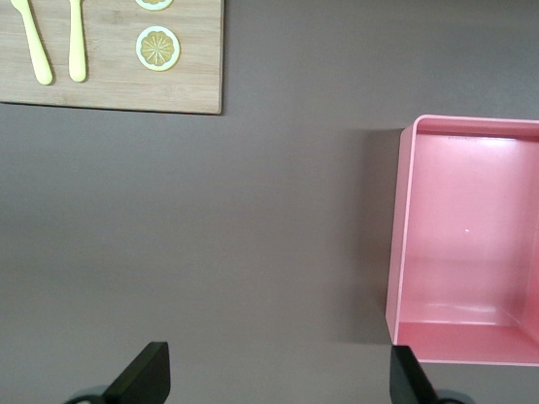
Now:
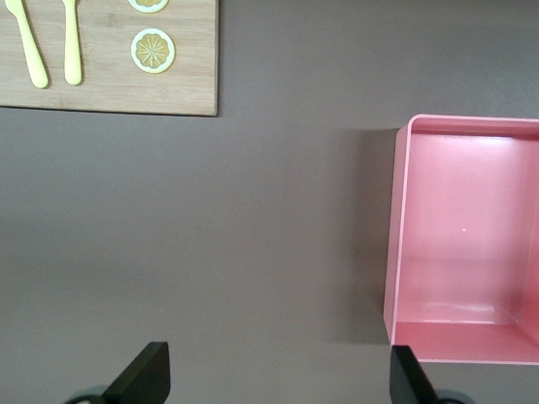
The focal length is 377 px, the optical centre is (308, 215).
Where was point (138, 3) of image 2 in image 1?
[143, 0]
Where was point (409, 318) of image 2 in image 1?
[411, 318]
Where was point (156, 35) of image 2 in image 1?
[162, 33]
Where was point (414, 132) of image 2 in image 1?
[418, 133]
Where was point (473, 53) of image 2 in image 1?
[478, 54]
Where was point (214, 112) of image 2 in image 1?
[218, 110]
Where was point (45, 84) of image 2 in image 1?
[49, 80]
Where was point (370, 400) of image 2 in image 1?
[371, 400]
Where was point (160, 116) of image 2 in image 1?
[164, 113]
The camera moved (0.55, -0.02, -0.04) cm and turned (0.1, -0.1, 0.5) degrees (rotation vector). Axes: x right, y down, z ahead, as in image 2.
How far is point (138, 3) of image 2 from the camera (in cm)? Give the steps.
In image 1: (143, 0)
Lens distortion: small
Without the rotation = (143, 0) rotated by (-0.1, 0.1, -0.5) degrees = (142, 2)
Shift in x = 142 - 138 = 4 px, too small to triangulate
Depth by eye ≈ 49.7 cm
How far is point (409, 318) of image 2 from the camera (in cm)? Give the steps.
In image 1: (411, 318)
Lens distortion: small
Without the rotation = (411, 318) rotated by (-0.1, 0.1, -0.5) degrees = (413, 318)
Shift in x = 413 - 409 = 4 px, too small to triangulate
Depth by eye ≈ 59.1 cm
